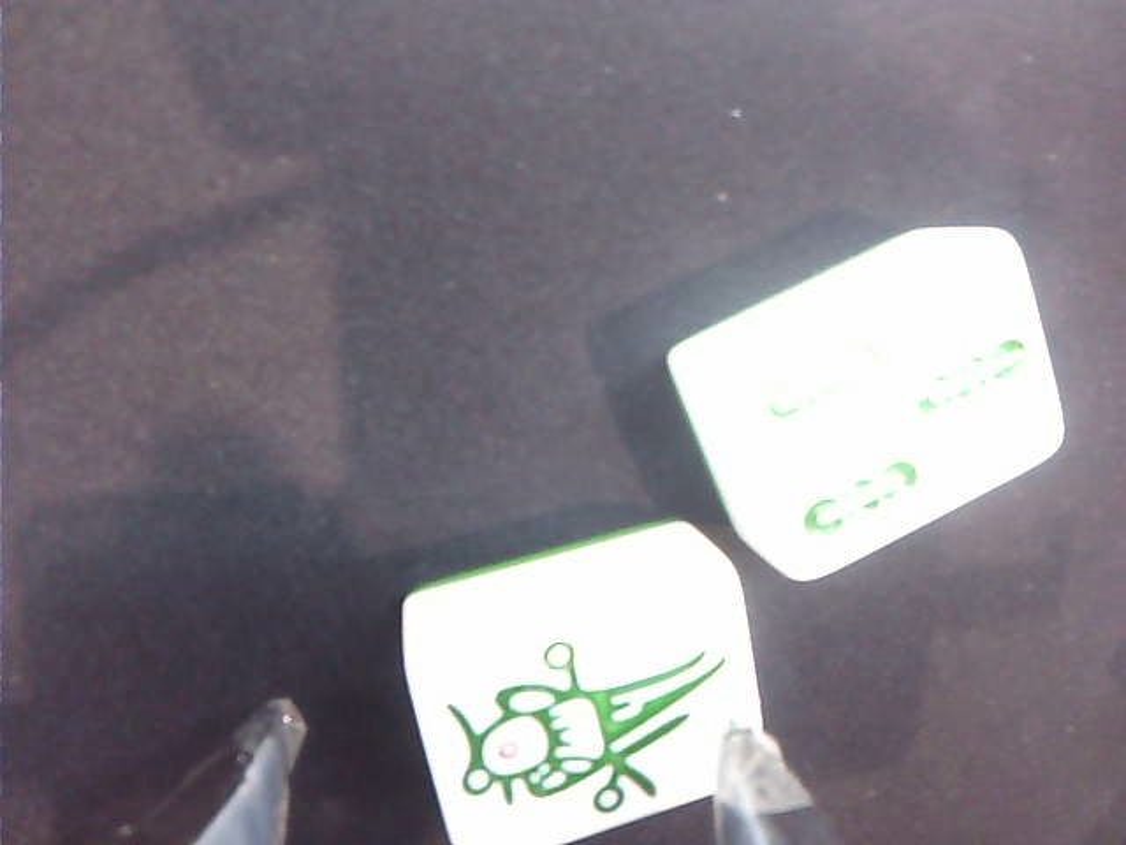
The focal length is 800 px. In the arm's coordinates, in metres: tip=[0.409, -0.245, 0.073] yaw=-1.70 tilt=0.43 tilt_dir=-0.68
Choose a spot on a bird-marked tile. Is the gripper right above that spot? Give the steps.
Bird-marked tile: at (581, 703)
Spot straight below the gripper: (494, 722)
Offset right in the picture ≈ 0.011 m
Offset up in the picture ≈ 0.001 m
Picture right, in the arm's axes = (cos(yaw), sin(yaw)) = (cos(-1.70), sin(-1.70)) = (-0.129, -0.992)
Picture up, in the arm's axes = (-sin(yaw), cos(yaw)) = (0.992, -0.129)
Move = offset right × picture right + offset up × picture up = 0.011 × (-0.129, -0.992) + 0.001 × (0.992, -0.129) = (0.000, -0.011) m
Target = tip + move = (0.409, -0.245) + (0.000, -0.011) = (0.409, -0.256) m
Distance to move = √(0.000² + (-0.011)²) = 0.011 m
Lined up (within 0.02 m)? 0.011 < 0.02, so yes
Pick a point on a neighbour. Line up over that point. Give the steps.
Neighbour: at (870, 395)
Spot straight below the gripper: (494, 722)
Offset right in the picture ≈ 0.047 m
Offset up in the picture ≈ 0.041 m
Picture right, in the arm's axes = (cos(yaw), sin(yaw)) = (cos(-1.70), sin(-1.70)) = (-0.129, -0.992)
Picture up, in the arm's axes = (-sin(yaw), cos(yaw)) = (0.992, -0.129)
Move = offset right × picture right + offset up × picture up = 0.047 × (-0.129, -0.992) + 0.041 × (0.992, -0.129) = (0.035, -0.052) m
Target = tip + move = (0.409, -0.245) + (0.035, -0.052) = (0.444, -0.297) m
Distance to move = √(0.035² + (-0.052)²) = 0.063 m
Lined up already (within 0.02 m)? 0.063 ≥ 0.02, so no
